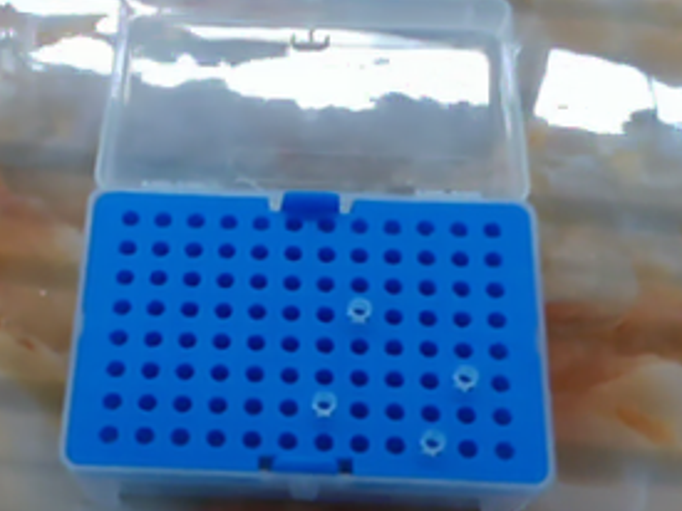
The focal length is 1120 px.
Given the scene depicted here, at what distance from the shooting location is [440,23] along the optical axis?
1.263 feet

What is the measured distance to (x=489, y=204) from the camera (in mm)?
317

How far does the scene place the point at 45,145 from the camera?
356mm

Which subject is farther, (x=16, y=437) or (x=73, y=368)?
(x=16, y=437)

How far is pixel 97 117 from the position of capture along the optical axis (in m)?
0.362

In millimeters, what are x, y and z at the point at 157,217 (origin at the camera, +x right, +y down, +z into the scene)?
(-51, -11, 308)

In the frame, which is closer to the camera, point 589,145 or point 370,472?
point 370,472

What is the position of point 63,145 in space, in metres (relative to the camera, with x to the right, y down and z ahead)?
(-0.089, -0.036, 0.356)

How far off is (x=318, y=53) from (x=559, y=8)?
8.5 centimetres

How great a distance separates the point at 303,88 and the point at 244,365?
0.118 metres

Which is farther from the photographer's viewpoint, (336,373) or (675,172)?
(675,172)

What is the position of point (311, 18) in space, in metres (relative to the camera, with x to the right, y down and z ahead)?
(-0.010, -0.079, 0.384)

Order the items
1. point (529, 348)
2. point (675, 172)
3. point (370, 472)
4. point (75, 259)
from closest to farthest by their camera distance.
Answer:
point (370, 472)
point (529, 348)
point (75, 259)
point (675, 172)

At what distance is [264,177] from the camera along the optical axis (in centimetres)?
35.1

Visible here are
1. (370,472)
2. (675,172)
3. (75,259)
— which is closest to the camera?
(370,472)

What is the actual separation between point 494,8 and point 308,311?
0.485ft

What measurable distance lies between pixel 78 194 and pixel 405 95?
0.109m

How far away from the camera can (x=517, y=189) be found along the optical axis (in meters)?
0.351

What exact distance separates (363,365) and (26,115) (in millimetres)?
149

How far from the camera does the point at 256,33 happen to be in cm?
38.1

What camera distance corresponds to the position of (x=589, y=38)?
391 mm

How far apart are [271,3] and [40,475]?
0.179m

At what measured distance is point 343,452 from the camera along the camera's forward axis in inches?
10.95
